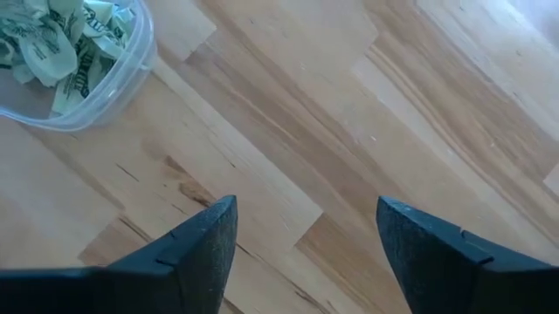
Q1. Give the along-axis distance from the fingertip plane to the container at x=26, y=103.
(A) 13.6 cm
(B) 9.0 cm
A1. (B) 9.0 cm

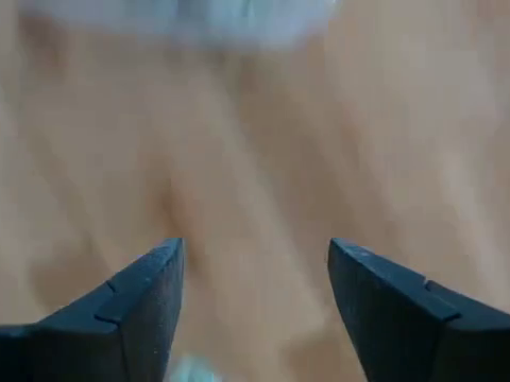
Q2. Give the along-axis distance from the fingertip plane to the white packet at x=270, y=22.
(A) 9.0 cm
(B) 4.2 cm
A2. (A) 9.0 cm

